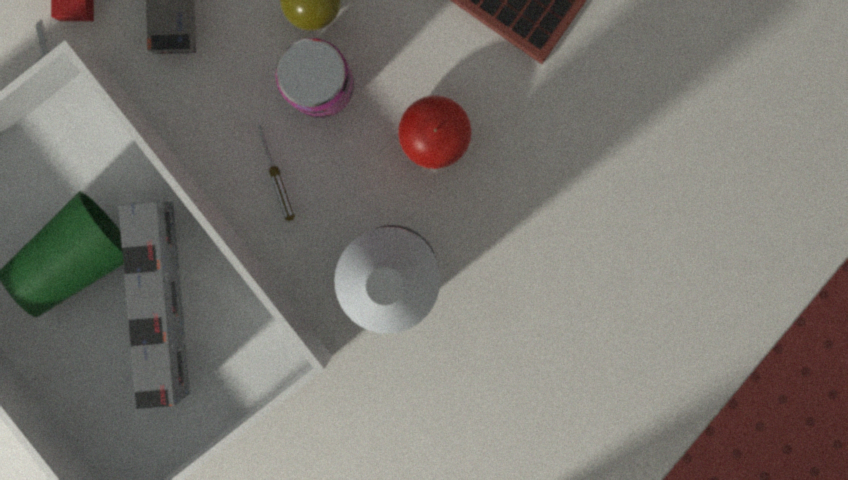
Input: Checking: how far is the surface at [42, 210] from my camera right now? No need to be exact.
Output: Approximately 145 cm.
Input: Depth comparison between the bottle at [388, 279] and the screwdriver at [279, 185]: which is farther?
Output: Looks like the screwdriver.
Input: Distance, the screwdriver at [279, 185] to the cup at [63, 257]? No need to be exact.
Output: Roughly 22 cm.
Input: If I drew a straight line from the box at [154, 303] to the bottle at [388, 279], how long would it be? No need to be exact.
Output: Just about 31 cm.
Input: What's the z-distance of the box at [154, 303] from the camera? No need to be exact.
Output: Somewhere near 136 cm.
